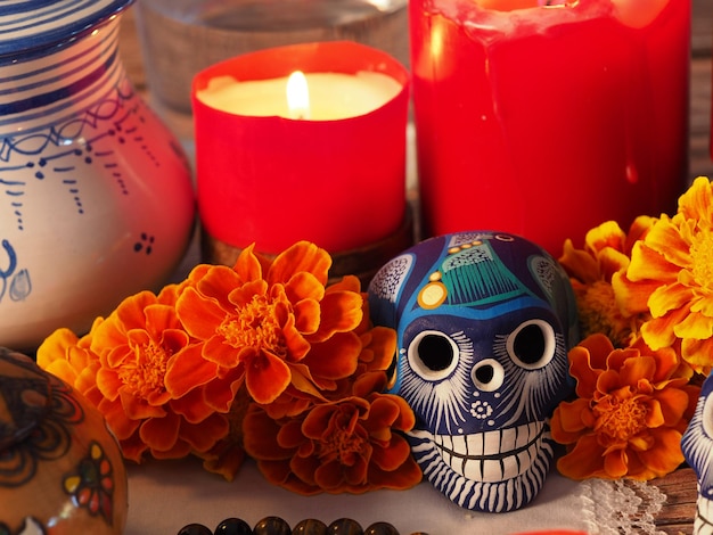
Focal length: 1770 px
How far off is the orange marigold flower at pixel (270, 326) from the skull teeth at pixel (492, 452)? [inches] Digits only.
2.8

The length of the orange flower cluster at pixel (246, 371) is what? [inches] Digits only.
4.1

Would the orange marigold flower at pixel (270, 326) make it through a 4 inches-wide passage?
Yes

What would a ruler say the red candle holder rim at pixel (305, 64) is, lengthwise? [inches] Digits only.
2.7

